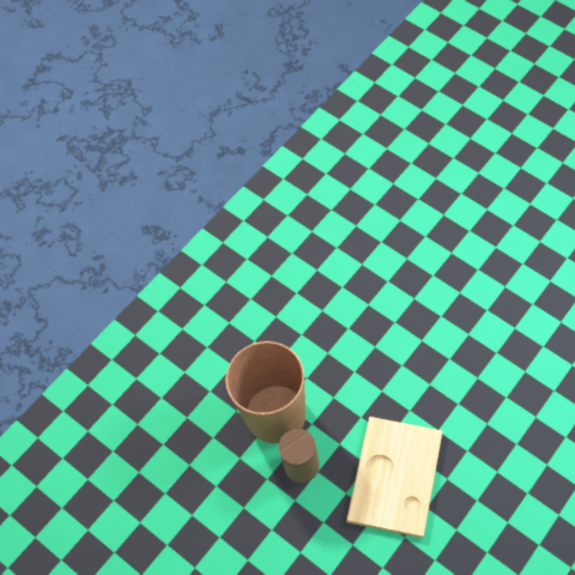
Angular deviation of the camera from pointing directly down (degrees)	28°
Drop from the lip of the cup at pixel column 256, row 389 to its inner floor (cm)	12.4cm
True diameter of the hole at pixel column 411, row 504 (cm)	1.9cm
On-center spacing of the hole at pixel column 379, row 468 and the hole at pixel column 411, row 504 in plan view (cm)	5.9cm
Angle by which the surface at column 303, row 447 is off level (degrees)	0°
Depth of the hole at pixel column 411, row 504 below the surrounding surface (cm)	0.5cm
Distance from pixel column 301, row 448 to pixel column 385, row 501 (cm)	12.9cm
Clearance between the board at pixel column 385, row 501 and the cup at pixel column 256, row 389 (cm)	8.0cm
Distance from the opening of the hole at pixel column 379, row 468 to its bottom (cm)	0.6cm
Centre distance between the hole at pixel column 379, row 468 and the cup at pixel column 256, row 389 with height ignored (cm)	15.2cm
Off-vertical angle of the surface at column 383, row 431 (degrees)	90°
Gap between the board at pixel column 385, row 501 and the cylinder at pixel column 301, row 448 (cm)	4.9cm
